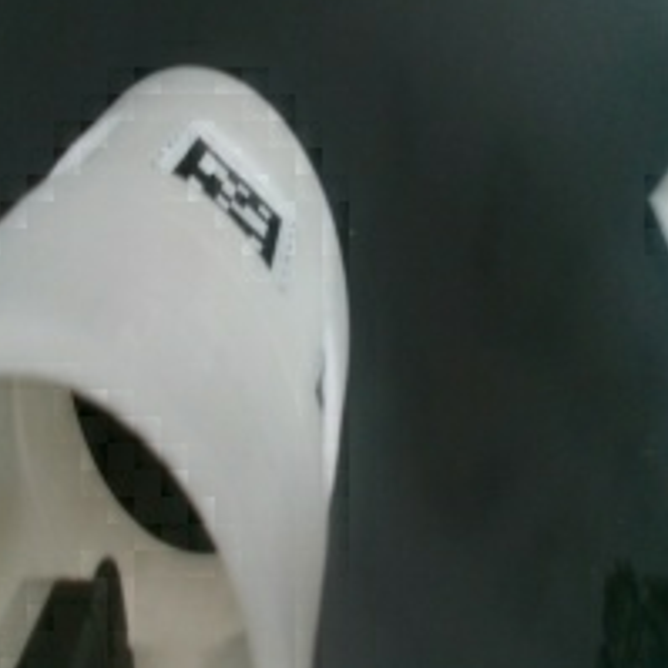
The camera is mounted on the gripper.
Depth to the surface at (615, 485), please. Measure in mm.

181 millimetres

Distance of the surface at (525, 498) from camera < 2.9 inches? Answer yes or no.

no

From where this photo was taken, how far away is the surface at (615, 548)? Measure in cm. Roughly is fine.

18 centimetres

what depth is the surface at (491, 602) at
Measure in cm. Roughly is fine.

19 centimetres

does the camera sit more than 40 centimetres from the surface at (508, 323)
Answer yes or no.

no

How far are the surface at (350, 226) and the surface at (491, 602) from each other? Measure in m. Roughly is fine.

0.09 metres

